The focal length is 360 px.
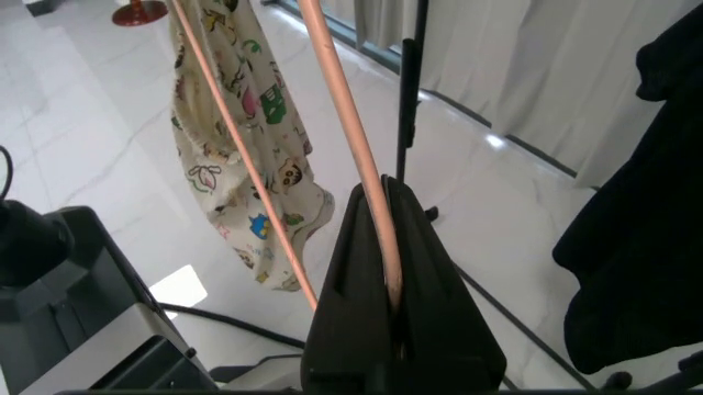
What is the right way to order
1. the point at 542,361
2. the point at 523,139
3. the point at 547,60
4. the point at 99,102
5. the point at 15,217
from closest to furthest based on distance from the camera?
1. the point at 15,217
2. the point at 542,361
3. the point at 547,60
4. the point at 523,139
5. the point at 99,102

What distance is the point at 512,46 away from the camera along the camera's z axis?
134.5 cm

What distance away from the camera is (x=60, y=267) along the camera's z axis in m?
0.441

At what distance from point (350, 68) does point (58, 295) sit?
182.5 centimetres

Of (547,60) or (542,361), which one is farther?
(547,60)

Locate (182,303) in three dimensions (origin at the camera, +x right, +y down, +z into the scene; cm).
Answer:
(-55.4, 35.3, 117.7)

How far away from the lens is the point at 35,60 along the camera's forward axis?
2200 millimetres

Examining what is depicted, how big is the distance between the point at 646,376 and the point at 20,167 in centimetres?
250.8

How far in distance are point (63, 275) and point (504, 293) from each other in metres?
1.139

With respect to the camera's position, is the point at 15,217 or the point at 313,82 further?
the point at 313,82

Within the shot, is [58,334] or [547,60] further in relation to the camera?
[547,60]

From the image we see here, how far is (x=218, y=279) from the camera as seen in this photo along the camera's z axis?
1.224 meters

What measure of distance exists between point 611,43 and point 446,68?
2.272ft

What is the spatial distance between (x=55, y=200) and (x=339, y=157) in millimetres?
1214

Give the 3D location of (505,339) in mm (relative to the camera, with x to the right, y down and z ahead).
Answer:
(468, 425, 1053)

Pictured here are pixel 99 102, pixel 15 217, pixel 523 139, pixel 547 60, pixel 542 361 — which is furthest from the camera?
pixel 99 102

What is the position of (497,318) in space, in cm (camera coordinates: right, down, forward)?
(45.9, 37.7, 109.6)

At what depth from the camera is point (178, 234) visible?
134.9 cm

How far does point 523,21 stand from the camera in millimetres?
1261

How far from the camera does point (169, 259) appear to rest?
4.207 ft

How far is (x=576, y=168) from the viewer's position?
1402 millimetres

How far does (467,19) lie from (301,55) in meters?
1.008

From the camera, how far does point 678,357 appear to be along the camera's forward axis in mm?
1013
